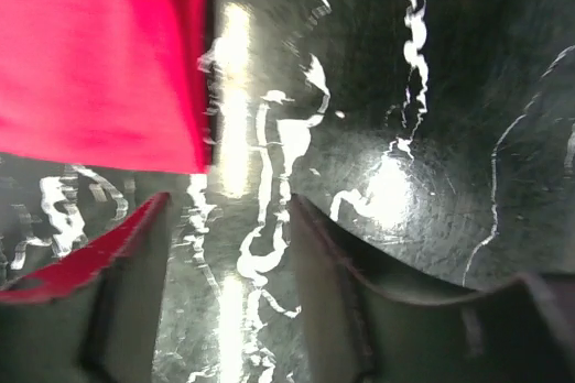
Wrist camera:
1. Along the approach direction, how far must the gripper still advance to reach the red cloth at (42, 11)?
Roughly 9.1 centimetres.
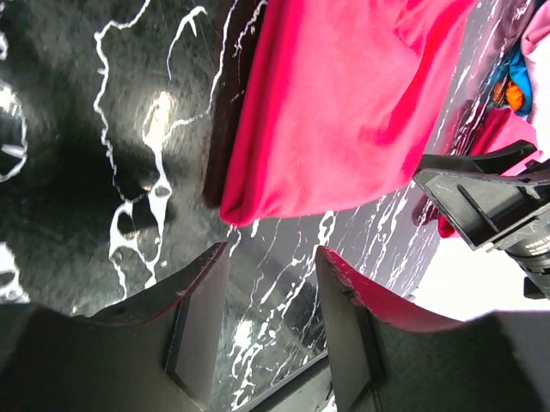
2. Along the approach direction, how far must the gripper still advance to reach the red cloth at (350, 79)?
Roughly 9.5 centimetres.
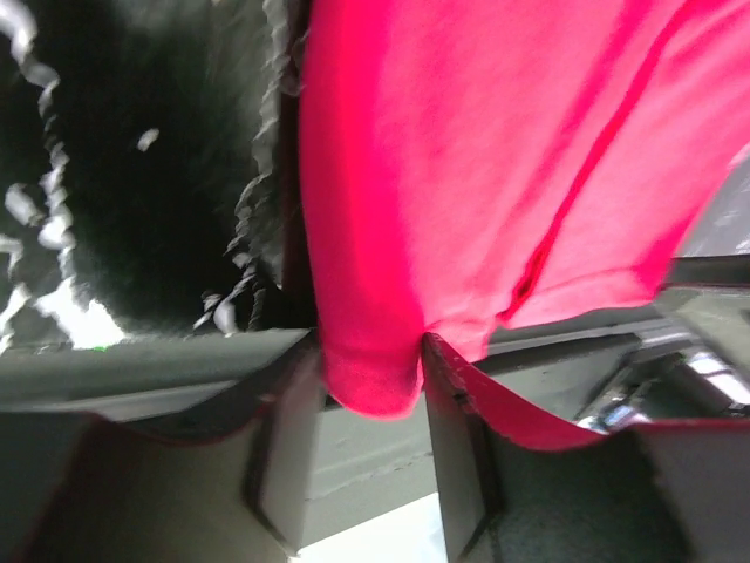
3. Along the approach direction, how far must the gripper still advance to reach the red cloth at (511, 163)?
Roughly 3.4 centimetres.
